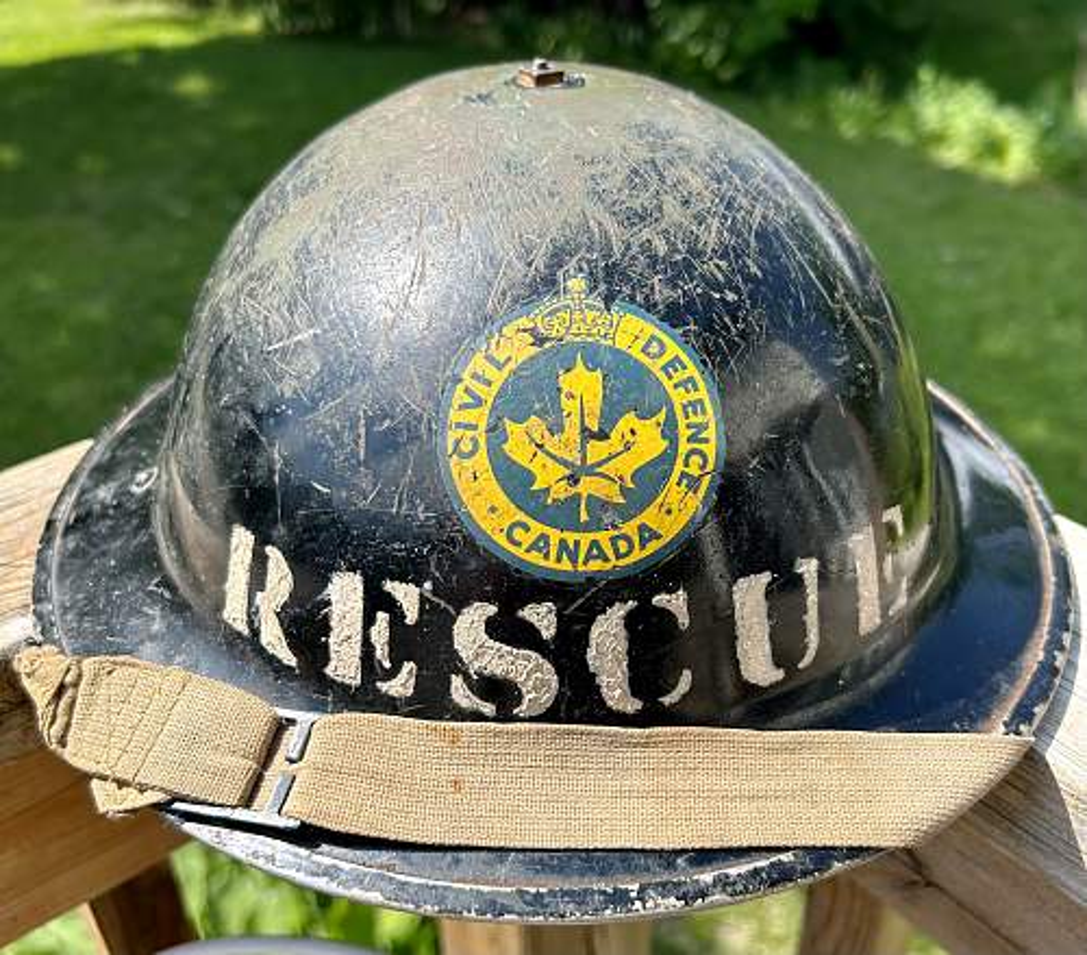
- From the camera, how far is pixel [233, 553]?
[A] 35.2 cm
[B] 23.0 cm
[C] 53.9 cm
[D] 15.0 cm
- C
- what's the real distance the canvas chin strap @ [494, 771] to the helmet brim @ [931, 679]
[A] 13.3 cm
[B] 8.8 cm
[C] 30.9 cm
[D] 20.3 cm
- A
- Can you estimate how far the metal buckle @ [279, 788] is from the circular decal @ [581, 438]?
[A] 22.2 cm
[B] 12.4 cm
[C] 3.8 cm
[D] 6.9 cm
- B
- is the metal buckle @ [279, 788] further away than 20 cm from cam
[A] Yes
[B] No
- A
